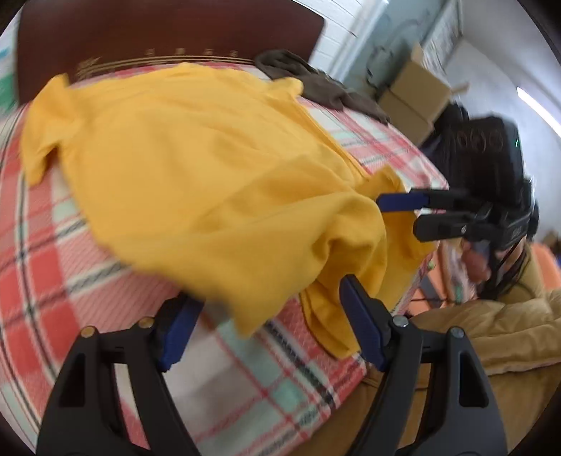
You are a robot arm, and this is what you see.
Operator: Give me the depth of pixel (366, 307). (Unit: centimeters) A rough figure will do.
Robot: 8
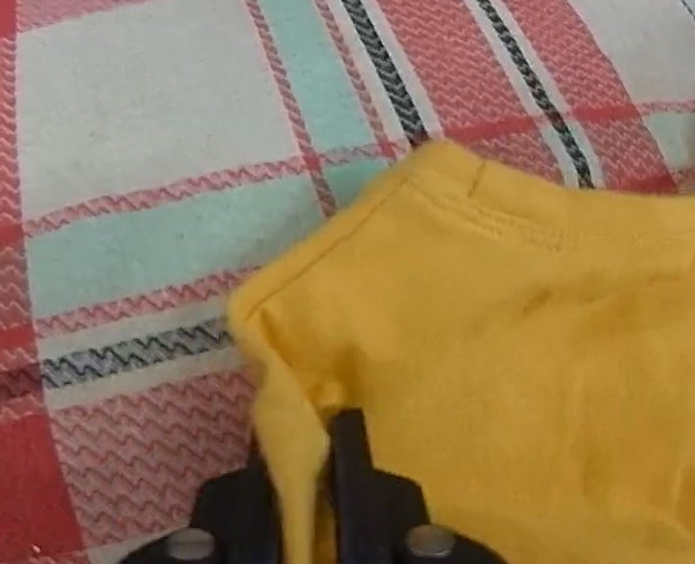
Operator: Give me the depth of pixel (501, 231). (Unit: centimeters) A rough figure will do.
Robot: 16
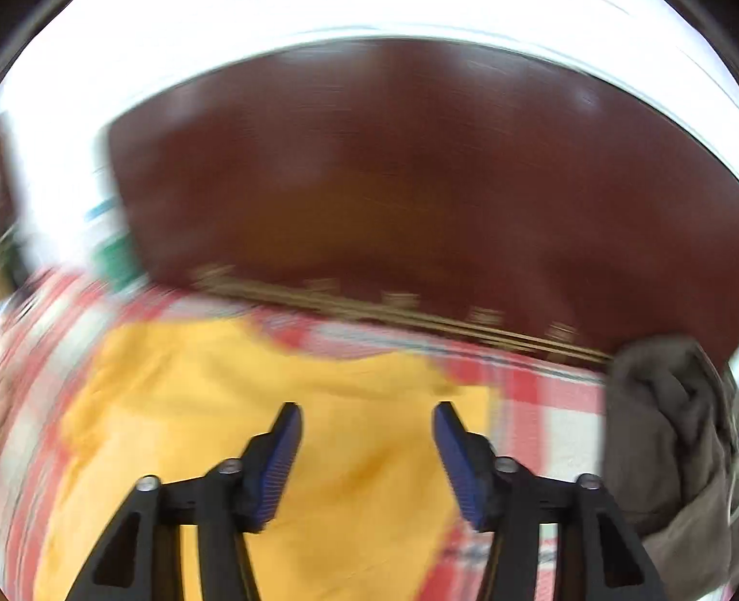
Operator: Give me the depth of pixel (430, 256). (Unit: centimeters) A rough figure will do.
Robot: 26
